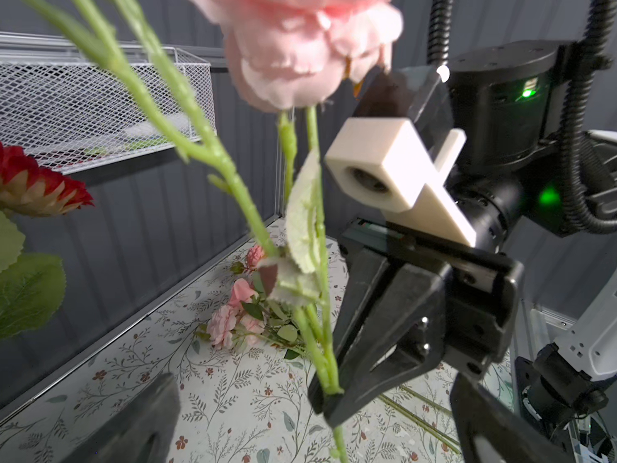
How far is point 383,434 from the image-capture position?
45.8cm

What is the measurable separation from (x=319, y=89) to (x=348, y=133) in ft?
0.13

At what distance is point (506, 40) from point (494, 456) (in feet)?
2.35

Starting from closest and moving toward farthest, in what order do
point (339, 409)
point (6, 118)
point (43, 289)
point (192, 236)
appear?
1. point (339, 409)
2. point (43, 289)
3. point (6, 118)
4. point (192, 236)

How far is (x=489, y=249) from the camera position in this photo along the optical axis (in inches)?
6.55

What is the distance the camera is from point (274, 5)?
6.0 centimetres

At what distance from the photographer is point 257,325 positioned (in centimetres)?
55.2

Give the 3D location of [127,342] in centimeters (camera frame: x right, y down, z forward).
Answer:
(-35.0, 19.9, 54.5)

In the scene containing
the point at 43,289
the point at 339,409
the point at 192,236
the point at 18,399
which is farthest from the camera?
the point at 192,236

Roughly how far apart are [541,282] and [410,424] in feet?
1.72

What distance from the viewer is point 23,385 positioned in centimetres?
47.3

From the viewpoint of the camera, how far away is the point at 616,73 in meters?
0.49

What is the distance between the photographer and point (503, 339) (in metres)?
0.14

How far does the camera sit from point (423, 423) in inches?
18.68

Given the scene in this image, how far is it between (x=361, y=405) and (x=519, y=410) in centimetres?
56.1

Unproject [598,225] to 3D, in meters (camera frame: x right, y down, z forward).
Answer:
(0.196, -0.004, 0.184)

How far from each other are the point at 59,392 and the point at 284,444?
1.237ft

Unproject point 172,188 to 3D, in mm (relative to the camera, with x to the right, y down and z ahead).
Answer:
(-292, -86, 603)

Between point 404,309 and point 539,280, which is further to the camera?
point 539,280

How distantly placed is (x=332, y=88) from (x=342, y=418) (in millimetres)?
133

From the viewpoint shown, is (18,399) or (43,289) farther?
(18,399)

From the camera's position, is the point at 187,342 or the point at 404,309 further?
the point at 187,342

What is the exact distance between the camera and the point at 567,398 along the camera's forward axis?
445 mm
